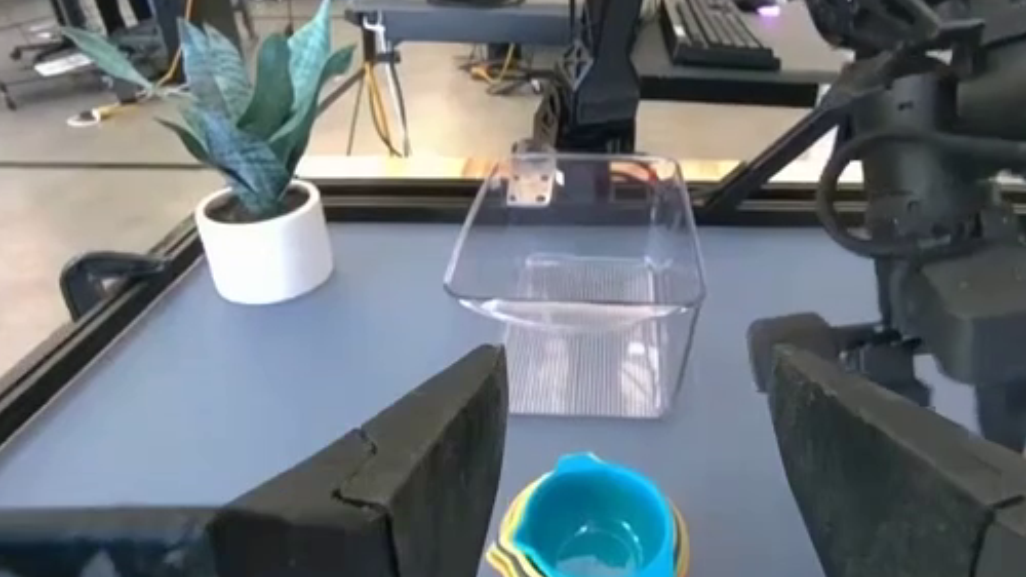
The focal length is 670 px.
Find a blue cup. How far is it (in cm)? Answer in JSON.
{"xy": [596, 534], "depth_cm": 32.7}
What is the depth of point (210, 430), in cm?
42.3
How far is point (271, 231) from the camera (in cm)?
52.6
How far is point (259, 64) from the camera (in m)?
0.473
